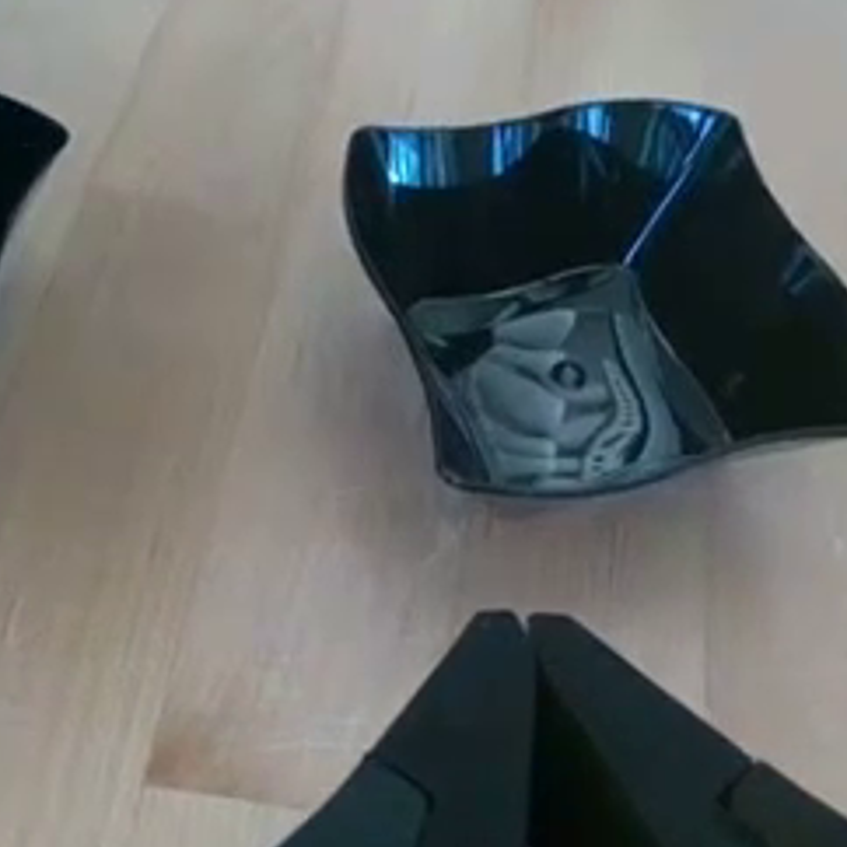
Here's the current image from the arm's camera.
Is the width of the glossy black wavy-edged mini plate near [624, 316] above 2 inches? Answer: yep
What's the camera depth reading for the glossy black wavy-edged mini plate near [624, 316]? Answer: 9.6 inches
